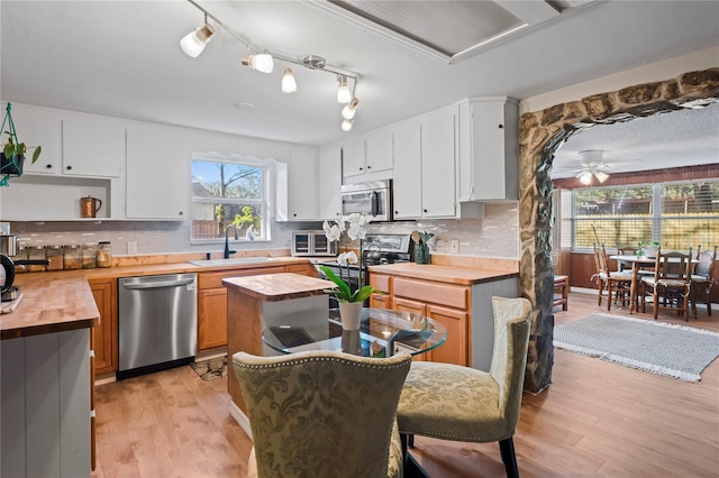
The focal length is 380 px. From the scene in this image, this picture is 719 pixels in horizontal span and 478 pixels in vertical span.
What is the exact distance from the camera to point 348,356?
1.01 meters

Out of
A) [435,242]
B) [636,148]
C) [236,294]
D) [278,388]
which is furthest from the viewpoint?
[636,148]

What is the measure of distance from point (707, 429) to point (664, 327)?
9.31ft

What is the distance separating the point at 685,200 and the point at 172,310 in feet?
25.5

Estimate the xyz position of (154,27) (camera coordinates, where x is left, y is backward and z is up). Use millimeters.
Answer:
(1019, -1904, 1053)

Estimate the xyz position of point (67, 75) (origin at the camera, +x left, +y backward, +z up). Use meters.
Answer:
(1.91, -2.51, 1.07)

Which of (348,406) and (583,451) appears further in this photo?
(583,451)

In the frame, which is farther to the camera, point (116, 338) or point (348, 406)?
point (116, 338)

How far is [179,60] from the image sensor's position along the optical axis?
227cm

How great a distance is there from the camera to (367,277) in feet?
11.9

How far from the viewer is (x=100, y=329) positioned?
3078 millimetres

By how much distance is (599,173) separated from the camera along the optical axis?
566 centimetres

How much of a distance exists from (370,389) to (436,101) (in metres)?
2.63

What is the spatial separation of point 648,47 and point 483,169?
3.96ft

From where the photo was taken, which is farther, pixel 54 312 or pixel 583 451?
pixel 583 451

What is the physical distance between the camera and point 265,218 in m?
4.73

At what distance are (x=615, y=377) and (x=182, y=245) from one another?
4.27 metres

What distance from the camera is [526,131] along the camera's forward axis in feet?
9.89

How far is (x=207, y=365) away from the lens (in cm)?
353

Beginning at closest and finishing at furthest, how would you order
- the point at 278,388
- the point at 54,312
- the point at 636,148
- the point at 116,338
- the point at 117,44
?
1. the point at 278,388
2. the point at 54,312
3. the point at 117,44
4. the point at 116,338
5. the point at 636,148

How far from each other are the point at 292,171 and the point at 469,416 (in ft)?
11.8

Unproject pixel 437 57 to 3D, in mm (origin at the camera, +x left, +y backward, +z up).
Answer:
(-459, -2254, 1067)

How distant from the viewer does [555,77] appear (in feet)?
8.57
